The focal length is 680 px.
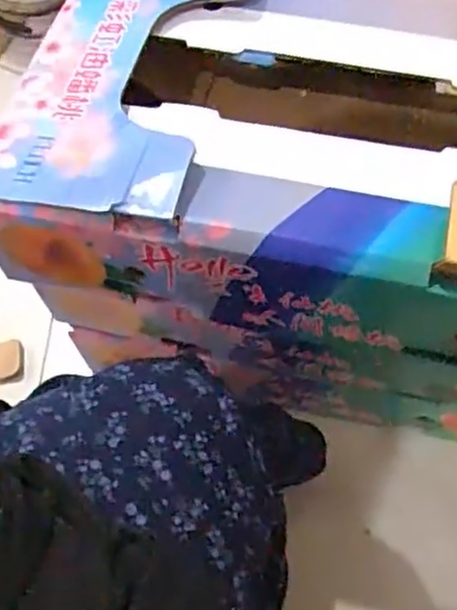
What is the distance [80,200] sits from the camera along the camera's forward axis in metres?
0.371

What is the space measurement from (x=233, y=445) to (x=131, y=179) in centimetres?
16.0

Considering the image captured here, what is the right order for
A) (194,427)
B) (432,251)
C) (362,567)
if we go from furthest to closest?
(362,567), (194,427), (432,251)

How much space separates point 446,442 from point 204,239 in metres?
0.331

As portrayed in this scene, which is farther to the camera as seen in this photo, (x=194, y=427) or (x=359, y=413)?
(x=359, y=413)

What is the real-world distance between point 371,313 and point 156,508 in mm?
159

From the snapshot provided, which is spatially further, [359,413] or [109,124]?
[359,413]

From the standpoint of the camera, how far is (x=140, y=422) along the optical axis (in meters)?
0.384

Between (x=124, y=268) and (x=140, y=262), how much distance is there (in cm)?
1.8

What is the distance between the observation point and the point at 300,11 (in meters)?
0.462

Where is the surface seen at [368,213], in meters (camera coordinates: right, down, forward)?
(0.076, -0.050, 0.364)

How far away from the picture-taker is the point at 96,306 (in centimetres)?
49.3

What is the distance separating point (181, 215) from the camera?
0.372m

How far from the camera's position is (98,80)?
1.372ft

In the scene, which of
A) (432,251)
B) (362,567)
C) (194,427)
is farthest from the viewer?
(362,567)

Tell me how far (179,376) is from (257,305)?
0.063 metres

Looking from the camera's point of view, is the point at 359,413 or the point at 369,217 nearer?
the point at 369,217

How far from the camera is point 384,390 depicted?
509 mm

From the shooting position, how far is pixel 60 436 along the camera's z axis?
1.270 feet

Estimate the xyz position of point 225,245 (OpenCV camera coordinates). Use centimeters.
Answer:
(-0.2, -3.3, 36.9)

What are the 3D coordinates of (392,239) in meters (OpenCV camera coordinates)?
(0.086, -0.035, 0.354)

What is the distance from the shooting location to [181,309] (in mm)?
451

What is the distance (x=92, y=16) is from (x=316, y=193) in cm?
20.6
